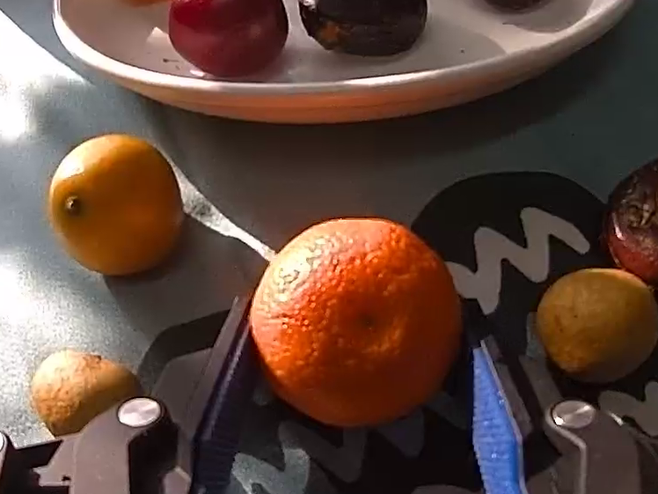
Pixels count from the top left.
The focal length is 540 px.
To swap the small yellow fruit at (596, 323) and the bigger yellow-orange fruit at (356, 307), which way should someone at the camera slide the small yellow fruit at (596, 323), left or right?
A) right B) left
B
As a diptych made by cutting this image in two, which panel omits the small yellow fruit at (596, 323), left or right?
A) right B) left
B
